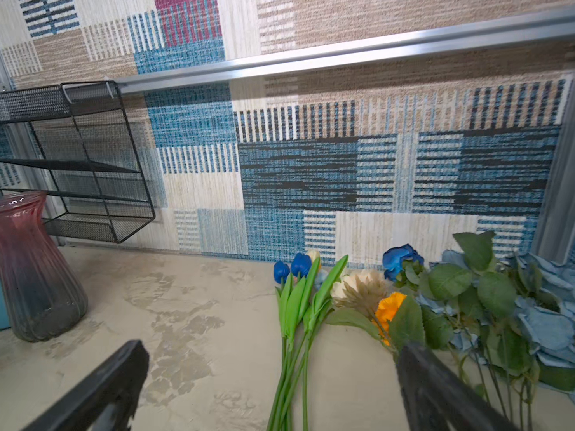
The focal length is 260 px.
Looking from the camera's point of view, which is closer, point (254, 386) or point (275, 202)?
point (254, 386)

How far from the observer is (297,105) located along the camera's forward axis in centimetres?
51.0

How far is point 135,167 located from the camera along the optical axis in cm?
64.4

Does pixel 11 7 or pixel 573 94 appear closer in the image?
pixel 573 94

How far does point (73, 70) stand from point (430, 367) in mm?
832

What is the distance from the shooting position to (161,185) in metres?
0.65

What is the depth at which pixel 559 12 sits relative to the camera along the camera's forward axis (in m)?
0.34

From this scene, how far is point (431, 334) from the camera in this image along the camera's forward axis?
34.8 cm

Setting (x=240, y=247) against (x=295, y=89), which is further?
(x=240, y=247)

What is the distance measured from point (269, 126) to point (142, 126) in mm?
318

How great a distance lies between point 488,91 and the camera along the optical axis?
17.14 inches

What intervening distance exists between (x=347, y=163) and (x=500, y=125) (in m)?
0.25

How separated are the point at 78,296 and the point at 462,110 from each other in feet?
2.39

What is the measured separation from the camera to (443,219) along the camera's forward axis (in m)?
0.52

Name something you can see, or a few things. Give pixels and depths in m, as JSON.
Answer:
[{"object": "tulip stems", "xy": [290, 391], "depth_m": 0.311}, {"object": "small orange flower", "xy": [387, 307], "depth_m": 0.384}]

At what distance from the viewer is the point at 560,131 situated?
1.422 ft

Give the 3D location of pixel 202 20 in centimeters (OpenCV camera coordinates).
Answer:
(-16.5, -35.1, 48.6)

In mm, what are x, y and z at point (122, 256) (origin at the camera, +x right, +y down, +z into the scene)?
(-434, 100, 666)
